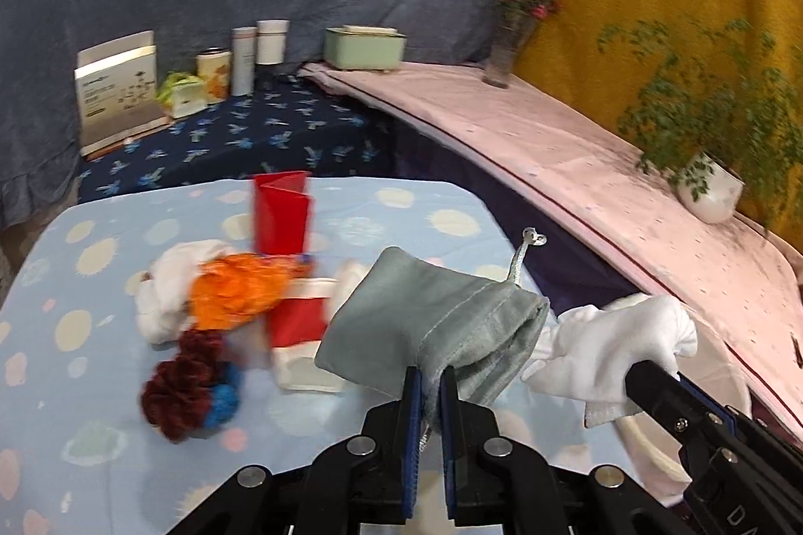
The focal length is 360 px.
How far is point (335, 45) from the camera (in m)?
0.749
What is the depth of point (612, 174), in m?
0.650
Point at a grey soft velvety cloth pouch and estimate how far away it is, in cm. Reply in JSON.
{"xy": [429, 318], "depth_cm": 13.2}
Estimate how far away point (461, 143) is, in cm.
57.7
